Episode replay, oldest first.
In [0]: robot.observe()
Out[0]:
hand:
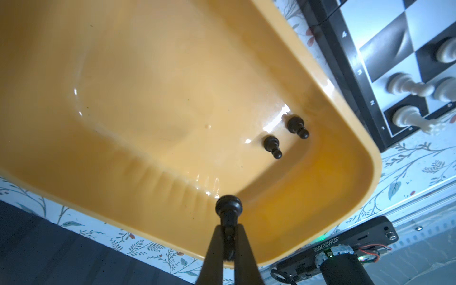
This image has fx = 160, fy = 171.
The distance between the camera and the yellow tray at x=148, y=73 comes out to 0.131m.
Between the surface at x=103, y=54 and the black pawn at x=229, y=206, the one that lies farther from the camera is the surface at x=103, y=54.
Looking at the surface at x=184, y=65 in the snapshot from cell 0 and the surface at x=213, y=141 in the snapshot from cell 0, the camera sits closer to the surface at x=184, y=65 in the snapshot from cell 0.
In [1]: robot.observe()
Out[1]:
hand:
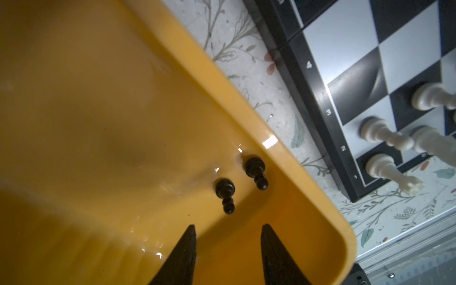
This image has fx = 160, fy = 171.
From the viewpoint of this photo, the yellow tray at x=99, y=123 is 0.099m away.
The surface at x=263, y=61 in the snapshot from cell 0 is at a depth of 0.128m.
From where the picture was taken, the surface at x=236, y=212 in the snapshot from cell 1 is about 0.145m away.
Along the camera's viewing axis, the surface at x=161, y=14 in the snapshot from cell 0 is 0.113m out.
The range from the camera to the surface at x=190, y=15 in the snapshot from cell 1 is 0.085m.
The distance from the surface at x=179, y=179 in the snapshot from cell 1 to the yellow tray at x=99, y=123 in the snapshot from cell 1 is 0.062m.
